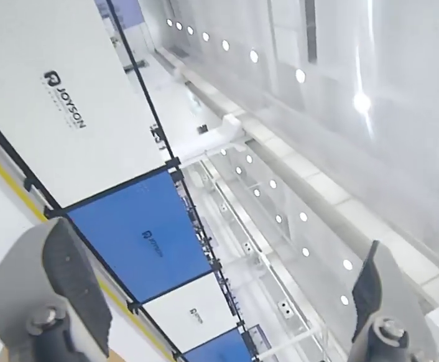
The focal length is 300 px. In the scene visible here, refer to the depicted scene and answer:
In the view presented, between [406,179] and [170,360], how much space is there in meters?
5.43

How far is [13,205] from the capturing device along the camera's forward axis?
1990 millimetres

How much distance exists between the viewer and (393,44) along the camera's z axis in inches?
210.48

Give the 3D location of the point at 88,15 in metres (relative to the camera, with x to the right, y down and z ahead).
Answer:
(-0.799, -1.002, 1.936)

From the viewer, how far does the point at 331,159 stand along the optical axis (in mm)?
7527

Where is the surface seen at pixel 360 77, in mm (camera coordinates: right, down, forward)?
(2795, -2038, 6183)

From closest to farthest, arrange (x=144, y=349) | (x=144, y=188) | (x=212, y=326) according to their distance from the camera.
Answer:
(x=144, y=188) → (x=144, y=349) → (x=212, y=326)

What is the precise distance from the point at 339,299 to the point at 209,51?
9.14m

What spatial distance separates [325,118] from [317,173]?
4.516 ft

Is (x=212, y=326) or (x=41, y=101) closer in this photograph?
(x=41, y=101)

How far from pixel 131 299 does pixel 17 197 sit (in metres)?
1.77

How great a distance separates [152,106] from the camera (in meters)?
2.33

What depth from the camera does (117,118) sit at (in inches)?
89.54

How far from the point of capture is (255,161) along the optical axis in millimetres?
10064

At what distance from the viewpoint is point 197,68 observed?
11.37 meters

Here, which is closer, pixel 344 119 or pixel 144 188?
pixel 144 188

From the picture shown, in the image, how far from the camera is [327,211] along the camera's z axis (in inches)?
285.11
